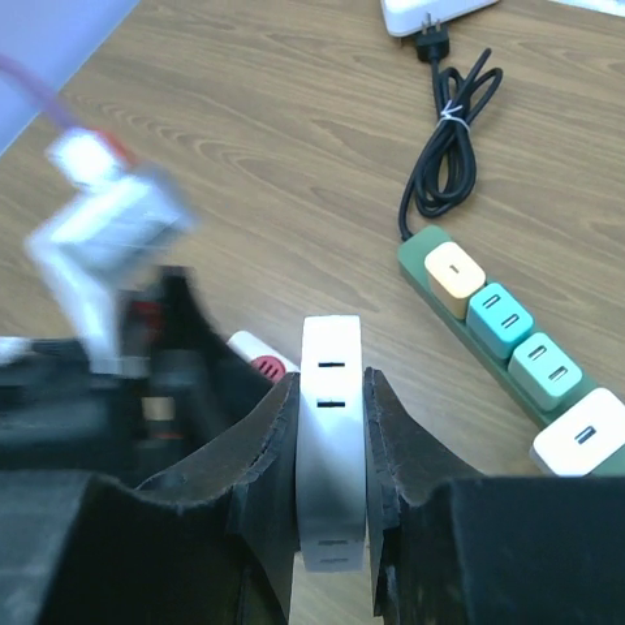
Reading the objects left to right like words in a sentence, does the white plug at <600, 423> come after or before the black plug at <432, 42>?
after
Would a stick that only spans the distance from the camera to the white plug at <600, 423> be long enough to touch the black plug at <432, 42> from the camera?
no
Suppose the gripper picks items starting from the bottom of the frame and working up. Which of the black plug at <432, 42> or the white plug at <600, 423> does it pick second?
the black plug
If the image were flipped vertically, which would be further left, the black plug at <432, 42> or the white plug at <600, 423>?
the black plug
